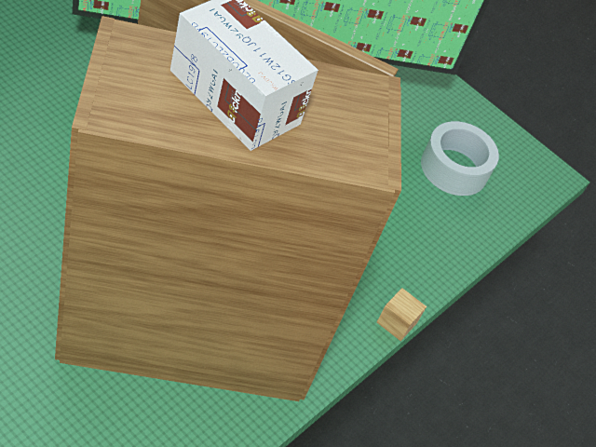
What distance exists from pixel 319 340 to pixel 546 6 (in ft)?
6.59

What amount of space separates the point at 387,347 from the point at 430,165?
320mm

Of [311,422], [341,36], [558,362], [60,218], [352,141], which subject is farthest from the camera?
[558,362]

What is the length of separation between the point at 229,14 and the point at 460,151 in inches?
28.55

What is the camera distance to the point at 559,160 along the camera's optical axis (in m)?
1.64

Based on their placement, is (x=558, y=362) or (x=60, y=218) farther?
(x=558, y=362)

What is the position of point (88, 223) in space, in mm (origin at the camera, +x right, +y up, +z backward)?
(-206, 0, -1022)

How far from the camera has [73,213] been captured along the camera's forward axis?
39.78 inches

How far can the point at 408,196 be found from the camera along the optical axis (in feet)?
4.99

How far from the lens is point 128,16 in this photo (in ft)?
4.85

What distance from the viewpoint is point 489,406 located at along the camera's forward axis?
2049mm

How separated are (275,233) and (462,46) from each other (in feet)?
2.10

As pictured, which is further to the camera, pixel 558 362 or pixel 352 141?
pixel 558 362

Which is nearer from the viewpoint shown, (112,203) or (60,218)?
(112,203)

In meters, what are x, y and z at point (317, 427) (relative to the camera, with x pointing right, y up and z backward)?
(0.036, -0.381, -1.936)

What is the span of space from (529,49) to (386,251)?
1498mm

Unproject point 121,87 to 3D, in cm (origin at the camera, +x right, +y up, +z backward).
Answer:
(-16.4, 12.7, -96.5)

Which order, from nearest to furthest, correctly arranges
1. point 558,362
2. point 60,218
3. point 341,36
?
point 60,218 → point 341,36 → point 558,362

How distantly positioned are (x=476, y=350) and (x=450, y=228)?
0.69 meters

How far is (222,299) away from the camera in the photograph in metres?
1.11

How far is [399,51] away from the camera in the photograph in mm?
1539

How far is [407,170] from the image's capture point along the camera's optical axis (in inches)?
61.08

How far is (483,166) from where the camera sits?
1524 millimetres
